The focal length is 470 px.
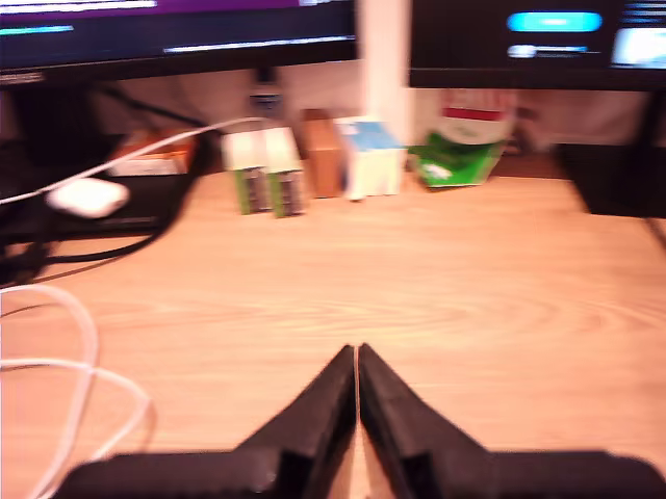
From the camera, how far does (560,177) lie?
0.53 metres

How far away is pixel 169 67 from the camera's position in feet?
1.51

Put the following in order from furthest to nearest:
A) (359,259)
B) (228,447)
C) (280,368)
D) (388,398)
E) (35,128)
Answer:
(35,128)
(359,259)
(280,368)
(228,447)
(388,398)

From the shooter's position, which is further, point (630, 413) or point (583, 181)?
point (583, 181)

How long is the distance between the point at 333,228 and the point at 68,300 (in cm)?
22.8

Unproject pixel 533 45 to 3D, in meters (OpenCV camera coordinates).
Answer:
(0.169, -0.193, 0.425)

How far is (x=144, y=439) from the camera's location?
0.847 feet

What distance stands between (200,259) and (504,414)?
0.27 m

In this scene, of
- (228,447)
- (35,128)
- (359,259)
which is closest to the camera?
(228,447)

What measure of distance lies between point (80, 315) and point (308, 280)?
170 millimetres

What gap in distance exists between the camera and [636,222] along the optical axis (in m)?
0.44

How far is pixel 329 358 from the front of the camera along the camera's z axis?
1.000ft

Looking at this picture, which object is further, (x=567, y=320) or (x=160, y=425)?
(x=567, y=320)

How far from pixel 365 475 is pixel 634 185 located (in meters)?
0.43

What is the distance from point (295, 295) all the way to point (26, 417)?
18.2cm

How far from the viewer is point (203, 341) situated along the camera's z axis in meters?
0.32

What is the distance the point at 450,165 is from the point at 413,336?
281 mm

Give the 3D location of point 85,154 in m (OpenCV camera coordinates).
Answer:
(-0.288, -0.117, 0.528)

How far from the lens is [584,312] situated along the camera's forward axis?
336 mm

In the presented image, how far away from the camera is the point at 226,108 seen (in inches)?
23.22

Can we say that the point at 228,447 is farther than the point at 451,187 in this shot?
No

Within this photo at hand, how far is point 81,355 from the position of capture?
31.4 cm

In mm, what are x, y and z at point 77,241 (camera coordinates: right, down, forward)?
(-247, -16, 437)
